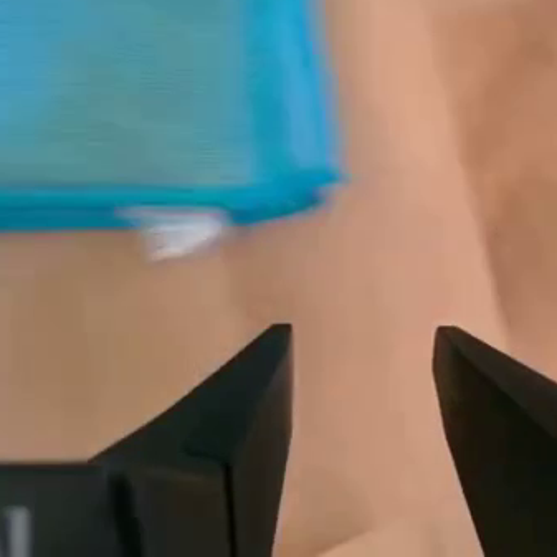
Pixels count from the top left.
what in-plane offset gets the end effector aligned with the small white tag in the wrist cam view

Left 56 mm; up 7 mm.

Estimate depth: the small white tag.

Approx. 161 mm.

